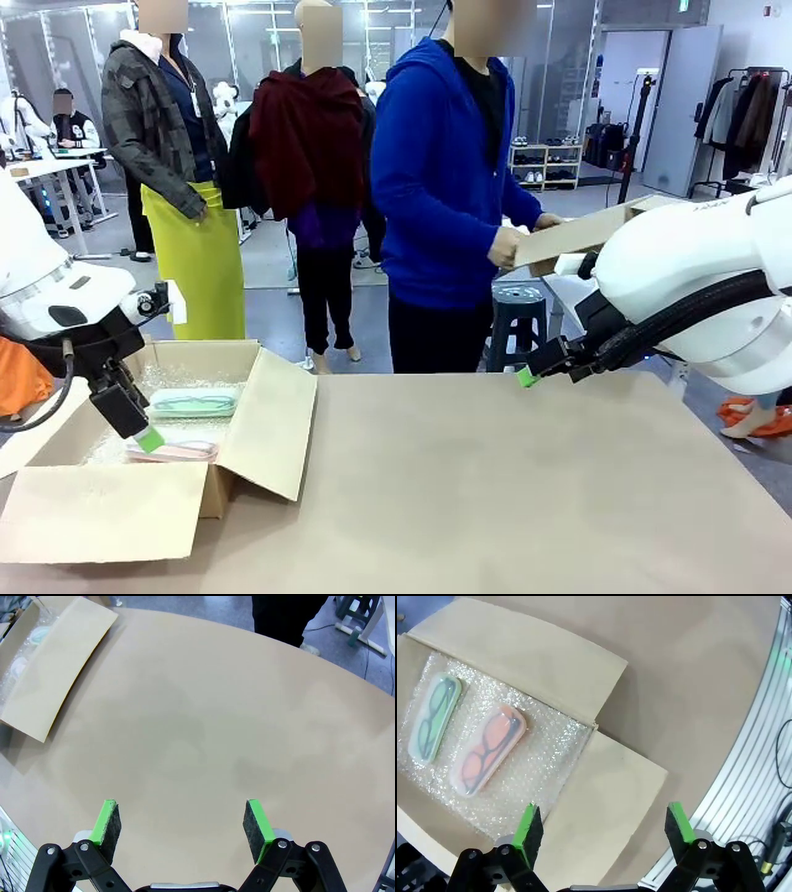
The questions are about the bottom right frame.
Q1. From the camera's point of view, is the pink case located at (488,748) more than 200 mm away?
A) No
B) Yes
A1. B

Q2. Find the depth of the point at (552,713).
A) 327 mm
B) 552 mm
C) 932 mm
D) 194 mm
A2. A

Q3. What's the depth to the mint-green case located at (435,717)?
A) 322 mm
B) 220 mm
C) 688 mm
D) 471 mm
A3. A

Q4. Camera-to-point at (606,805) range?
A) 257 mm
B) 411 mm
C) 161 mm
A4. A

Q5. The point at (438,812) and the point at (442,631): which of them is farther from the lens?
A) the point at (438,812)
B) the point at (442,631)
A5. A

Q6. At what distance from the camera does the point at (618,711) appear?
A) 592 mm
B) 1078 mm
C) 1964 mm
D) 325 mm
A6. D

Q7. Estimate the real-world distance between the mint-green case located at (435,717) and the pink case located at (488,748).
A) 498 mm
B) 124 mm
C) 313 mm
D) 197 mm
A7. B

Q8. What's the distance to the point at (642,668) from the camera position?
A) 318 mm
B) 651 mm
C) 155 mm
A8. A

